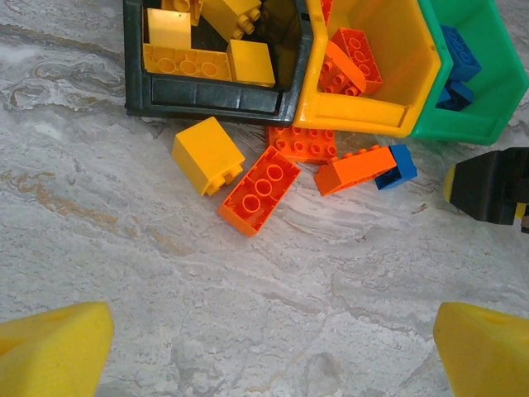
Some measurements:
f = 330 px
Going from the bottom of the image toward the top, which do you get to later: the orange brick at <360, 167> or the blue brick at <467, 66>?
the blue brick
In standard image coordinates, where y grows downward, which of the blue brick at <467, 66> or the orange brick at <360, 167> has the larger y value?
the orange brick
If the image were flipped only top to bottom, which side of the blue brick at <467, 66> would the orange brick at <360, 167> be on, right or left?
left
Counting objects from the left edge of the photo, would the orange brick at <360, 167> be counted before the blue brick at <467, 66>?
yes
